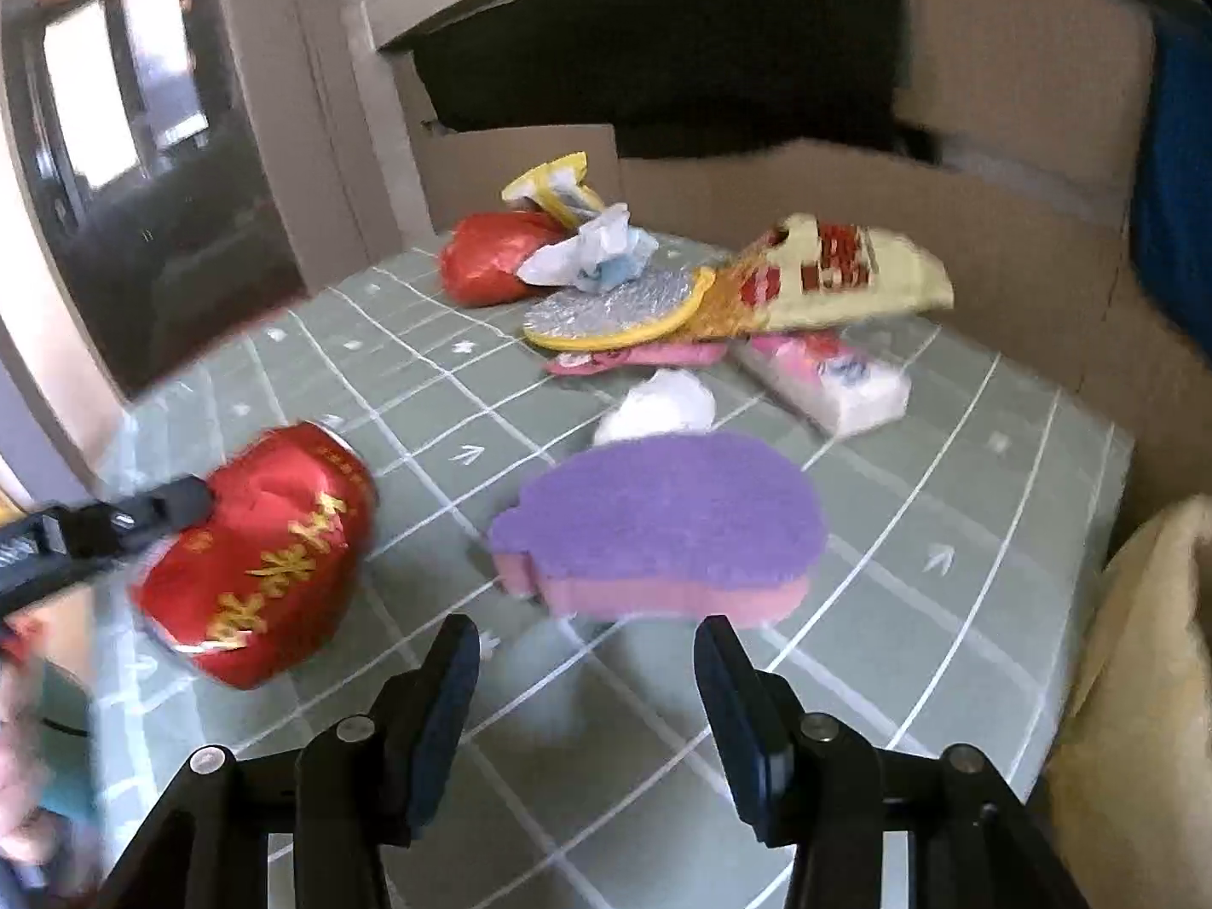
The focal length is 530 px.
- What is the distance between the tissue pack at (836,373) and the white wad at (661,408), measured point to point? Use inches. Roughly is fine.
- Approx. 4 inches
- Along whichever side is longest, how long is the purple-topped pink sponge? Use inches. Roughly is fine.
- Approx. 4 inches
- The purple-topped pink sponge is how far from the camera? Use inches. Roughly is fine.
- Approx. 6 inches
